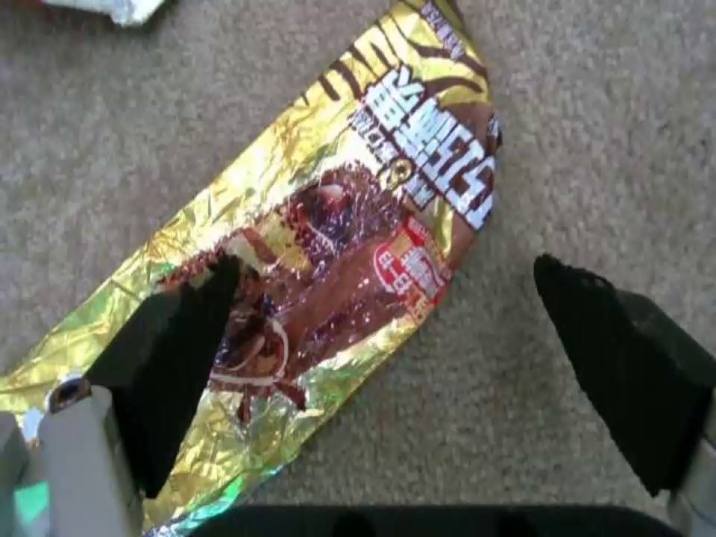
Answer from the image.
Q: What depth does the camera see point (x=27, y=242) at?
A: about 139 millimetres
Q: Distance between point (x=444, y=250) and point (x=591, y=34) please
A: about 79 millimetres
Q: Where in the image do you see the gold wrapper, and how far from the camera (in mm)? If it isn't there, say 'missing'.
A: (x=350, y=216), 120 millimetres
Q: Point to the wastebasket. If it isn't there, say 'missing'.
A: missing
